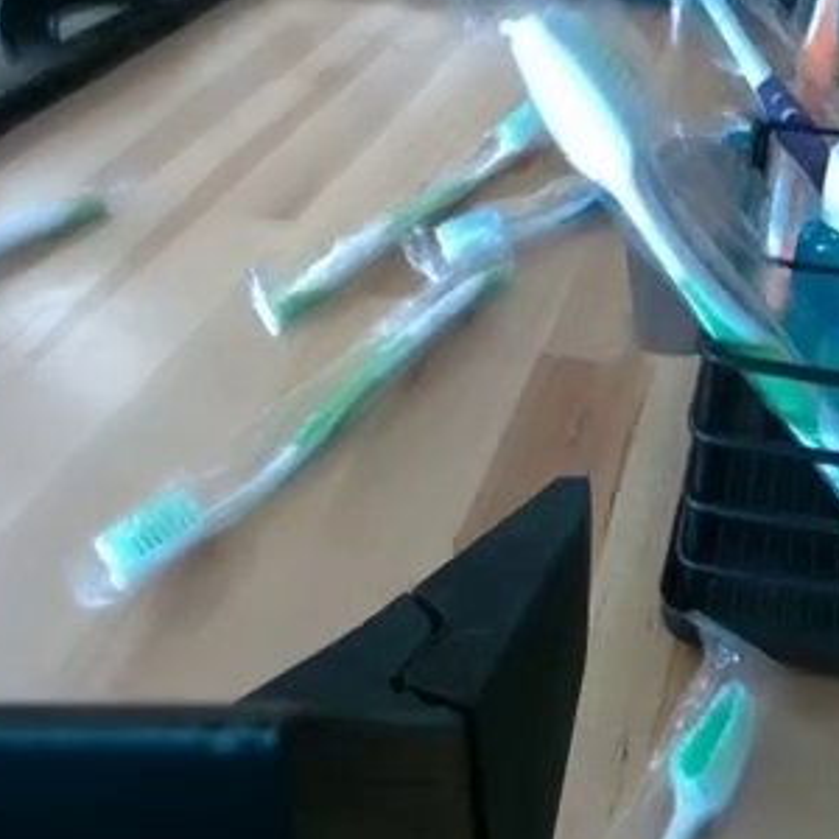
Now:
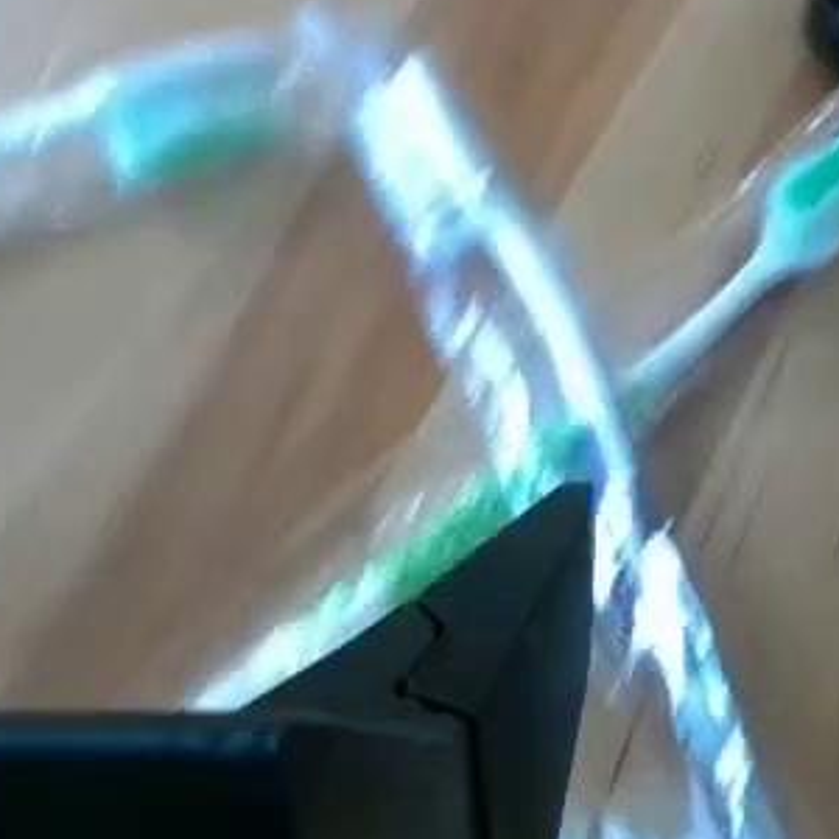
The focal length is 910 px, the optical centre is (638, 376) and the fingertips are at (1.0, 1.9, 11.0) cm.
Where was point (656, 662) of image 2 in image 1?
out of view
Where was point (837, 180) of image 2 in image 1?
[713, 745]
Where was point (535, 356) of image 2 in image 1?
out of view
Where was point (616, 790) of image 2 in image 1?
out of view
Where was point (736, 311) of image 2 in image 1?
out of view
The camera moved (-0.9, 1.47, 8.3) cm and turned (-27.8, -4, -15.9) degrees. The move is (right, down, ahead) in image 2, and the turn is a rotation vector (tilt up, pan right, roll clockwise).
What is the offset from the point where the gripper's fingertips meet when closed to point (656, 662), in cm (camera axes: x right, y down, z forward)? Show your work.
Match in image 1: out of view, so can't triangulate
Depth by eye ≈ 13.5 cm
Right of the camera = (x - centre x) × depth / focal length = (656 - 638) × 13.5 / 910 = 0.3 cm
Down from the camera = (y - centre y) × depth / focal length = (662 - 376) × 13.5 / 910 = 4.2 cm
From the fingertips = (right, down, depth) - fingertips = (0.3, 4.2, 13.5) - (1.0, 1.9, 11.0) = (-0.7, 2.3, 2.5) cm
Would the fingertips close on that exact spot? no
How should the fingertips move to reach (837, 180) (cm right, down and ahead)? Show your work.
Match in image 1: (713, 745)
Lens distortion: small
With the camera's turn undone = (713, 745) rotated by (27.8, 4, 15.9) degrees = (732, 305)
Disparity in y = 305 - 180 = 125 px
Pixels from centre = 305 - 376 = -71 px
Depth = (focal length × move down - pixels from centre × move ahead) / disparity = (910 × 1.47 - (-71) × 8.3) / 125 = (1337.7 - (-589.3)) / 125 = 1927 / 125 = 15.4 cm
Right of the camera = (x - centre x) × depth / focal length = (837 - 638) × 15.4 / 910 = 3.4 cm
Down from the camera = (y - centre y) × depth / focal length = (180 - 376) × 15.4 / 910 = -3.3 cm
From the fingertips = (right, down, depth) - fingertips = (3.4, -3.3, 15.4) - (1.0, 1.9, 11.0) = (2.4, -5.2, 4.4) cm
Would the fingertips close on that exact spot? no
